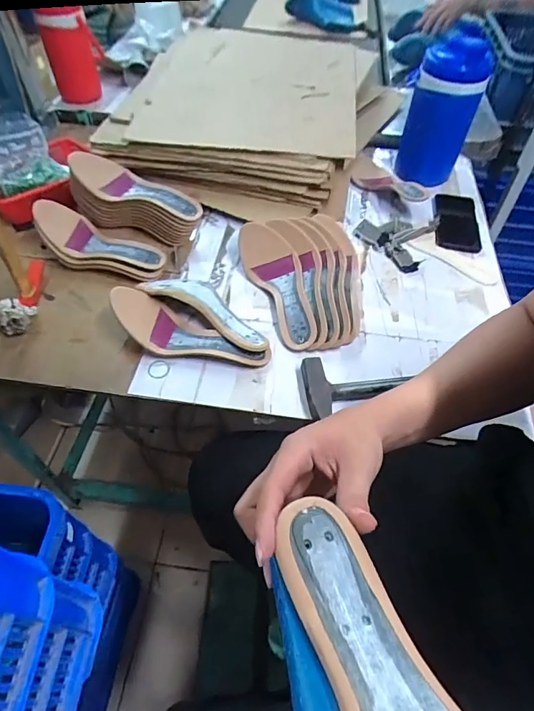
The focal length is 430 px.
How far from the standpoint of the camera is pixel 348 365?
0.629 m

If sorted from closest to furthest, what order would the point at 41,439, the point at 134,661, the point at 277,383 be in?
the point at 277,383 < the point at 134,661 < the point at 41,439

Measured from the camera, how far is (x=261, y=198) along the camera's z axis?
84.1cm

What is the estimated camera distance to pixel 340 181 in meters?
0.848

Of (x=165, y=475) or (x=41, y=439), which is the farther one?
(x=41, y=439)

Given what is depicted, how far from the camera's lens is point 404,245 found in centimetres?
78.9

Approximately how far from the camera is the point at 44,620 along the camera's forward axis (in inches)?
16.53

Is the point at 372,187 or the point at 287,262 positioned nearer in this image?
the point at 287,262

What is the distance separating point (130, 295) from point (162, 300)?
49mm

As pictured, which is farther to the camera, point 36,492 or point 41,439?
point 41,439

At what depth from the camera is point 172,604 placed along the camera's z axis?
109.5 centimetres

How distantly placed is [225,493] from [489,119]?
1.147 metres

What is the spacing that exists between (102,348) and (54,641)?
36.6 centimetres

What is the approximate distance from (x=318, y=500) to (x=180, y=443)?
1.270m

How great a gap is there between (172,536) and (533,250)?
146.0 centimetres

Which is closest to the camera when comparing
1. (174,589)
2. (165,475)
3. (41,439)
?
(174,589)

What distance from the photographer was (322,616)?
23.5 cm

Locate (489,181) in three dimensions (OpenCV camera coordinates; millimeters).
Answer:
(649, -507, 1249)

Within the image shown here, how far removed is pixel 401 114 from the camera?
107.2 centimetres

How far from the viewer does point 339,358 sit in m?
0.634

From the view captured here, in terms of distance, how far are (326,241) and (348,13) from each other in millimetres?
1488

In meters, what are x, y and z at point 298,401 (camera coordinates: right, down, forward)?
(0.042, 0.062, 0.581)

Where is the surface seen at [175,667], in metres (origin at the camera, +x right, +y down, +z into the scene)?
(-0.220, 0.753, 1.037)
